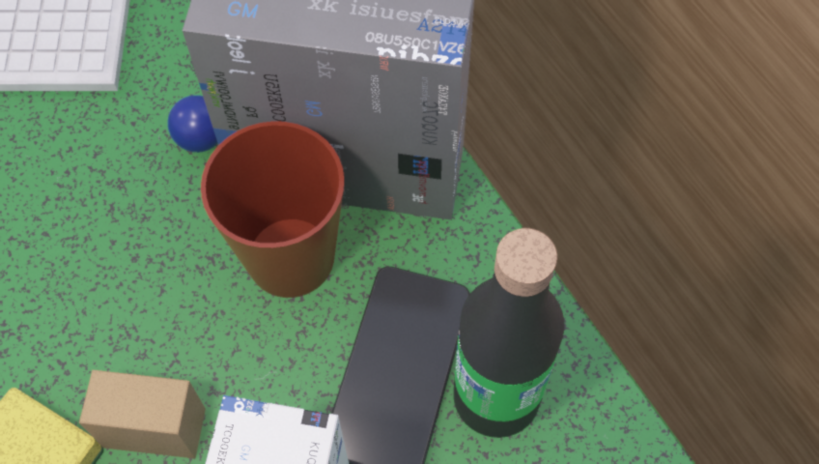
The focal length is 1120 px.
the point at (628, 346) or the point at (281, 103) farther away: the point at (628, 346)
the bottle near (509, 338) depth: 60.9cm
depth to the box near (143, 414): 69.8cm
